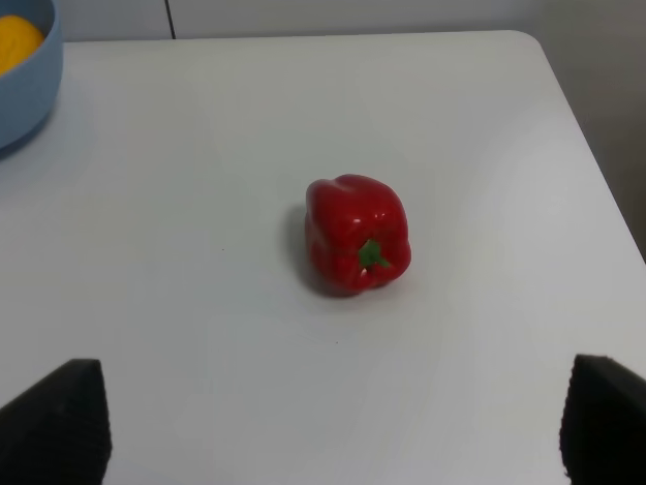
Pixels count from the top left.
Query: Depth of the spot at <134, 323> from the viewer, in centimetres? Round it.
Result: I'd say 44 centimeters.
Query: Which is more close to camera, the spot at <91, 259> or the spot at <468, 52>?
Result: The spot at <91, 259>, by the look of it.
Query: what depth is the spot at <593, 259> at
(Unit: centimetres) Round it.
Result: 48 centimeters.
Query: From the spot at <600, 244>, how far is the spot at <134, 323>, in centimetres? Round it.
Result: It's about 36 centimeters.
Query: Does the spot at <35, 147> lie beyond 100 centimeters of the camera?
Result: no
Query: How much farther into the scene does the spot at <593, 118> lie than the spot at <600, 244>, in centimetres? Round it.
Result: Estimated 34 centimeters.
